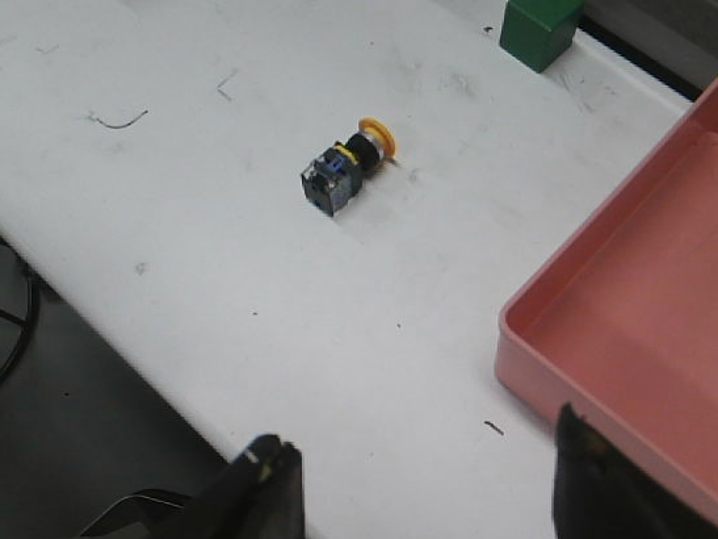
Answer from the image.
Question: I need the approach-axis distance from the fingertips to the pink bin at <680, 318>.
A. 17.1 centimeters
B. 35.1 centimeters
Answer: B

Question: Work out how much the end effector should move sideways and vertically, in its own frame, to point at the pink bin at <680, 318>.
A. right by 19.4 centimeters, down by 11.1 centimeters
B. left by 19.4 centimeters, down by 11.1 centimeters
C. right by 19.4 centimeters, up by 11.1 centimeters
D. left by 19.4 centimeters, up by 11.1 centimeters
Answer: A

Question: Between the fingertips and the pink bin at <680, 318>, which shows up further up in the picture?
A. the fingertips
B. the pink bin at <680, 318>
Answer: B

